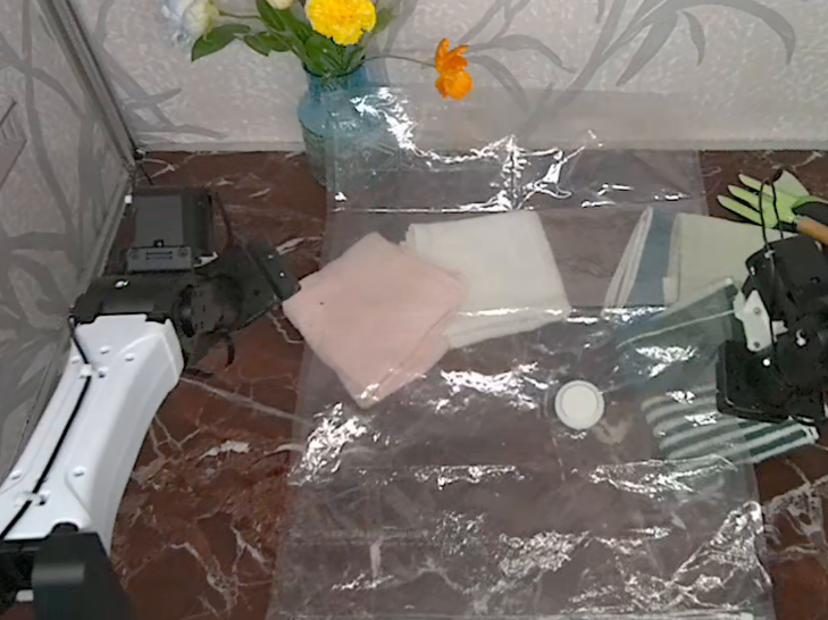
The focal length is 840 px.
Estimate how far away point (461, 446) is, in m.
0.94
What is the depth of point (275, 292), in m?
0.78
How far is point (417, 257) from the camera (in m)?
1.07
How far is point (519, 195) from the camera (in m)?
1.10
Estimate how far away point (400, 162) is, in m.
1.09
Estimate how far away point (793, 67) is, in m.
1.18
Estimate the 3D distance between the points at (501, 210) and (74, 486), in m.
0.71
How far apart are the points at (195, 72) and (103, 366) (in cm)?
71.9
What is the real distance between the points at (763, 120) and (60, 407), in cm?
103.5
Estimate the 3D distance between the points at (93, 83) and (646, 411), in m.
0.84
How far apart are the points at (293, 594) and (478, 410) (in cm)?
26.6
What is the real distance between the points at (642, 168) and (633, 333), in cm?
24.1
